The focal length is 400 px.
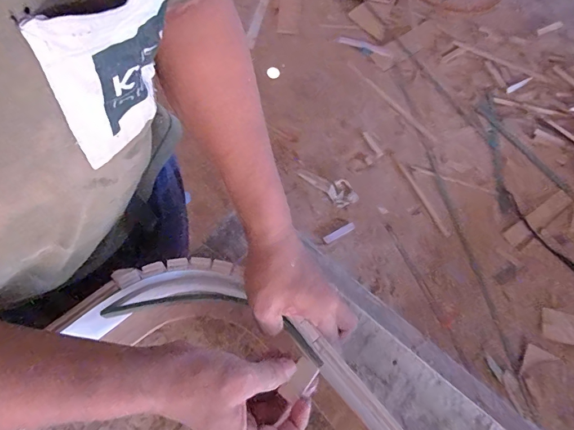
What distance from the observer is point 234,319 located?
0.484m

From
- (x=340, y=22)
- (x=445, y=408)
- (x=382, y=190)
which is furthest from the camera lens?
(x=340, y=22)

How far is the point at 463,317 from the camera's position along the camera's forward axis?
1.279m

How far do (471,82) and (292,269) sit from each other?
1581 mm

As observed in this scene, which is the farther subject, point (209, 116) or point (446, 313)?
point (446, 313)

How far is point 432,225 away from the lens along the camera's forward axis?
4.670 feet

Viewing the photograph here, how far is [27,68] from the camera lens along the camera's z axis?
0.193 meters

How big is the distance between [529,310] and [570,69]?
957mm

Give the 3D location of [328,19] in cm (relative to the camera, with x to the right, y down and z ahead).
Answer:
(18.3, -86.6, 177.4)

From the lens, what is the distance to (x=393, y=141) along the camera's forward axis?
1570mm

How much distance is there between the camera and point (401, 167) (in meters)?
1.518

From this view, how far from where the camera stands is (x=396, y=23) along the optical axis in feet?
5.754

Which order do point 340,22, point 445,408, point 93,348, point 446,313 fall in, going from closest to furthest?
point 93,348, point 445,408, point 446,313, point 340,22

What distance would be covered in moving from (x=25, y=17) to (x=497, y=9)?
202.9cm

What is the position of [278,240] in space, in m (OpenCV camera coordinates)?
(-0.008, 0.024, 0.372)

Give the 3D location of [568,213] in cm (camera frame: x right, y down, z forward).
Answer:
(97.0, -0.7, 141.5)

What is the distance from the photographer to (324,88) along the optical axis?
1.671 metres

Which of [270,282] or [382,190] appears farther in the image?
[382,190]

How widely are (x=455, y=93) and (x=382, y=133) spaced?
1.130 ft

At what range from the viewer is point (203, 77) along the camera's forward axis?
345 millimetres

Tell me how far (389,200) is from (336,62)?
666 mm

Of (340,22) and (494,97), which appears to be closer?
(494,97)

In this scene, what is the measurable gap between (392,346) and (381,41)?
1586mm
